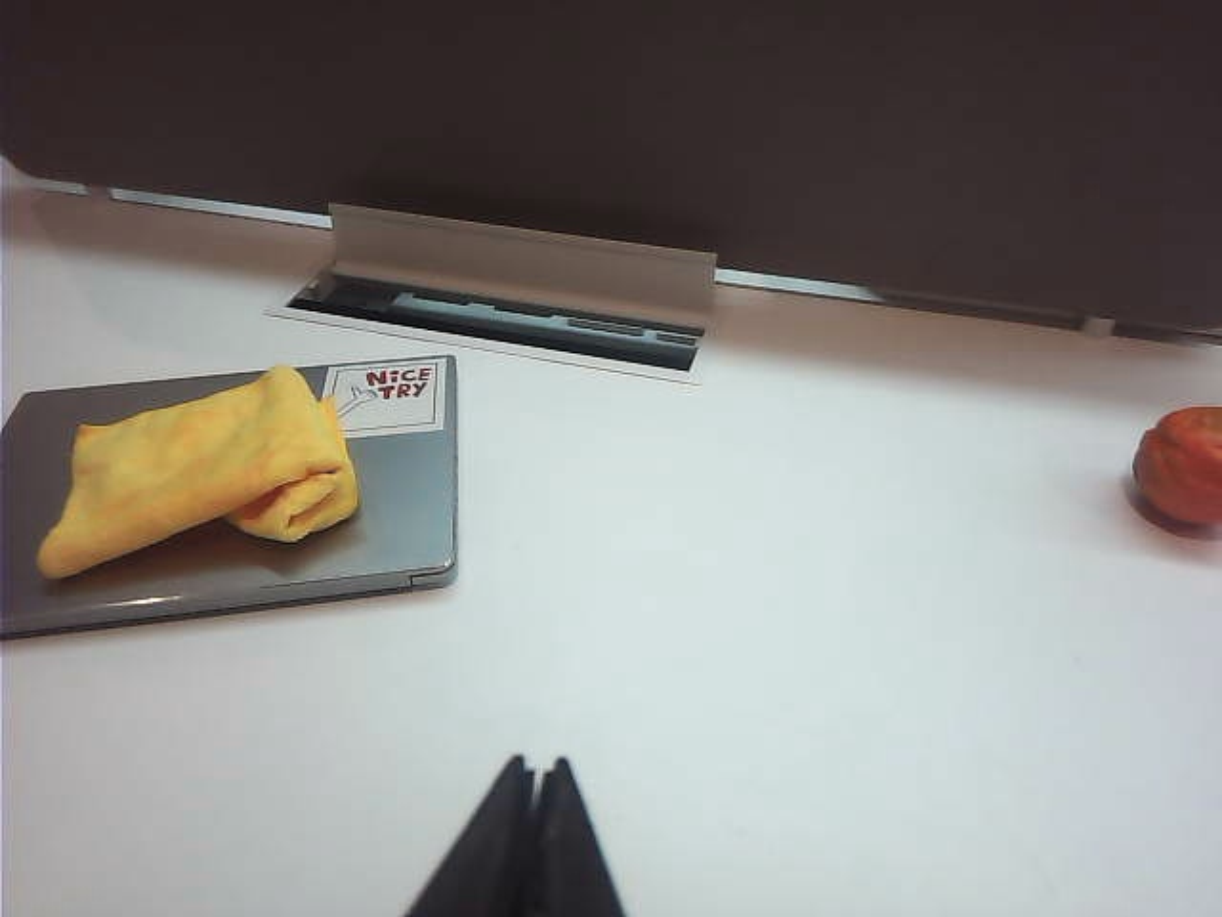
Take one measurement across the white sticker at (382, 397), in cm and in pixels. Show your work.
Actual span ~ 8.0 cm
Opposite edges: (335, 401), (444, 394)
Span in the image = sqrt((444 - 335)**2 + (401 - 394)**2) = 109 px
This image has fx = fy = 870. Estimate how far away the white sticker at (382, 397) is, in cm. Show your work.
Depth = focal length * actual span / span in the image = 870 * 8.0 / 109 = 63.9 cm
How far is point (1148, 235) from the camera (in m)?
0.654
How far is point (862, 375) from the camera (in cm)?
69.6
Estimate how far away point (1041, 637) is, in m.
0.505
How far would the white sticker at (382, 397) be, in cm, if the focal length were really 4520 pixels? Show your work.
Depth = focal length * actual span / span in the image = 4520 * 8.0 / 109 = 331.7 cm
